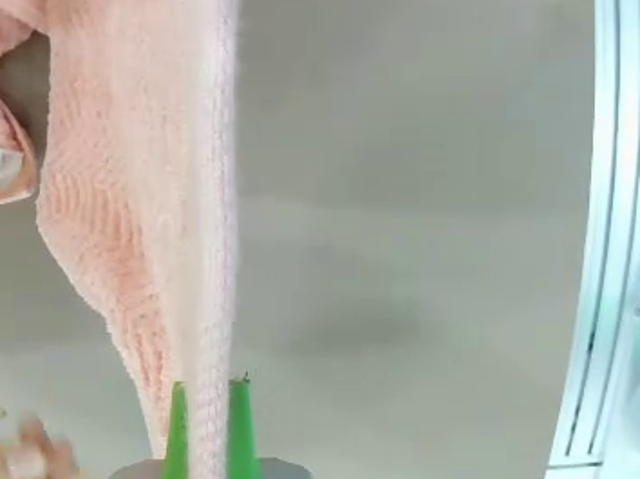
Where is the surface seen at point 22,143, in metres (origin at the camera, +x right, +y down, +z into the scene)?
(-0.218, -0.072, 0.446)

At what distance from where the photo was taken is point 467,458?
0.542 meters

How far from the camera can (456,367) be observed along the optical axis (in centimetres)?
51.8

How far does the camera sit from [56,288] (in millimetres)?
497

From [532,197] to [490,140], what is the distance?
0.181 feet

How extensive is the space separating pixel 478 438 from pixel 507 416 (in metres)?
0.031

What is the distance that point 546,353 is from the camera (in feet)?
1.692

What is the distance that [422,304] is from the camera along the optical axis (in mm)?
503

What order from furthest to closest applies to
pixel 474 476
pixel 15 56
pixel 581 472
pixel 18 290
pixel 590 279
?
pixel 581 472 > pixel 590 279 > pixel 474 476 > pixel 18 290 > pixel 15 56

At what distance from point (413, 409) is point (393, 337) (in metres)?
0.069

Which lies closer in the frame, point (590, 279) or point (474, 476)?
point (474, 476)

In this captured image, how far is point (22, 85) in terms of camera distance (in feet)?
1.482

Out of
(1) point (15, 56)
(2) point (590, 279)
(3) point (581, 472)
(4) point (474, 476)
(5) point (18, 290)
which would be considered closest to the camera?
(1) point (15, 56)

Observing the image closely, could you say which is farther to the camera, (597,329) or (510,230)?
(597,329)

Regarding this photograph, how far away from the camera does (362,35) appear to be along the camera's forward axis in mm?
449

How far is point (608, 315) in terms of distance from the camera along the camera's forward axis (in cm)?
66.1

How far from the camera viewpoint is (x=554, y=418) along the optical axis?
0.532m

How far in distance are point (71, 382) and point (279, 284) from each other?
199 mm

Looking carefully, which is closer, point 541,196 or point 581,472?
point 541,196

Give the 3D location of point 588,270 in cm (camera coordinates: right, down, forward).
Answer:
(28.1, 3.1, 64.8)

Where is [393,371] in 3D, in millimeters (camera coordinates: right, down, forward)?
(60, 105, 518)

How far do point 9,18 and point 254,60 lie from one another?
17.8 cm

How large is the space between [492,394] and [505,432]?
4.1 cm
